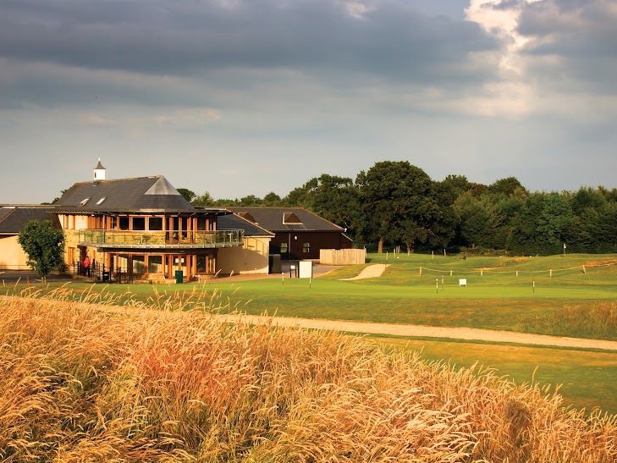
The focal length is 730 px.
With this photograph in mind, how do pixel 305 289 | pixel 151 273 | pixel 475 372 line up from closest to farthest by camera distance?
pixel 475 372, pixel 305 289, pixel 151 273

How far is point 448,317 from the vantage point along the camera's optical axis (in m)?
26.0

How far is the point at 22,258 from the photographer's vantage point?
5769 centimetres

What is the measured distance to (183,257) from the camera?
1903 inches

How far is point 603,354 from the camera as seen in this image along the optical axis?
2059 centimetres

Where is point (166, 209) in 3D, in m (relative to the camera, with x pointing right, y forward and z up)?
(-9.28, 47.55, 1.44)

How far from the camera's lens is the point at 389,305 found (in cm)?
2791

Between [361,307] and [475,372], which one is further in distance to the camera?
[361,307]

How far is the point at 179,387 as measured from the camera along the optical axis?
8191 mm

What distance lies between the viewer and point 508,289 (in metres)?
36.5

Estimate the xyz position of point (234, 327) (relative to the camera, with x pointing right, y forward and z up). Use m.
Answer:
(-1.12, 10.98, -1.45)

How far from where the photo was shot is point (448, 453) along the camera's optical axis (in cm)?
760

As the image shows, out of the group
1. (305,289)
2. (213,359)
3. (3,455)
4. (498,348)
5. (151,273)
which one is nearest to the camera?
(3,455)

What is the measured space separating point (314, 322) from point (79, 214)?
3344 centimetres

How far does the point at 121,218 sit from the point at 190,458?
44618 millimetres

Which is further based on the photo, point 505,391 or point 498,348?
point 498,348

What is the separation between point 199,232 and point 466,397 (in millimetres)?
39774

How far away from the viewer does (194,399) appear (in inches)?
311

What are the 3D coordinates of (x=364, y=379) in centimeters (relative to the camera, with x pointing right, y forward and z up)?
(69, 894, -182)

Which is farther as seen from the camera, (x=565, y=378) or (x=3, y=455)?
(x=565, y=378)

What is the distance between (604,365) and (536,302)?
878 centimetres

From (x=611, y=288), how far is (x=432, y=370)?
27826mm

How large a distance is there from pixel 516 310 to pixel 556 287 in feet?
39.6
